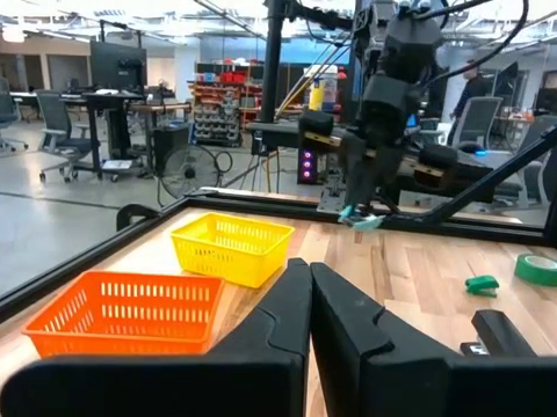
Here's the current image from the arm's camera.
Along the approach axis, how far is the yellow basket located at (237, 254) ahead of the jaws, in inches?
~14.4 in
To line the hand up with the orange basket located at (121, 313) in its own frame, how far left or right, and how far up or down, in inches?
7.2 in left; 7.6 in down
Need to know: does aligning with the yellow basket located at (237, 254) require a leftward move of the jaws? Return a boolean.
true
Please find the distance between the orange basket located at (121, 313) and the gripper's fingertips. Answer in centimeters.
~36.9 cm
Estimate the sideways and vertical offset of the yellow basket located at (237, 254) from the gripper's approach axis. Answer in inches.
2.5 in left; 6.8 in down
